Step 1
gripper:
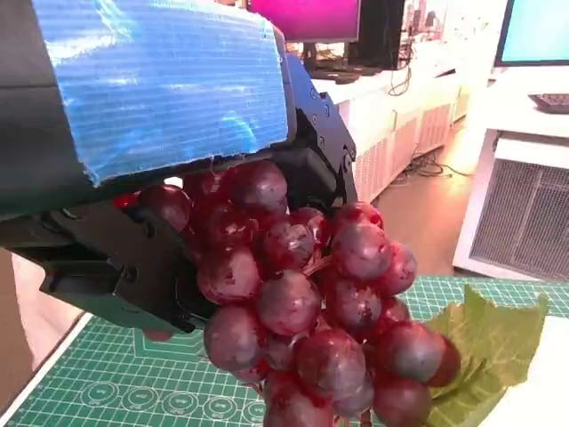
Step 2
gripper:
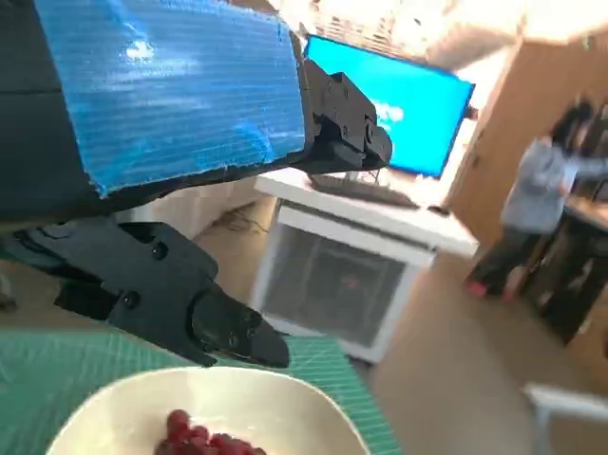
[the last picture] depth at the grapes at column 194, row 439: 30.4 cm
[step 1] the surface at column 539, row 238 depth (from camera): 107.5 cm
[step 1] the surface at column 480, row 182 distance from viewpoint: 107.3 cm
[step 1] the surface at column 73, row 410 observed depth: 26.6 cm
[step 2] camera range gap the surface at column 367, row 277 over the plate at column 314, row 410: 98.7 cm
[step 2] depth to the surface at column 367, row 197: 124.8 cm
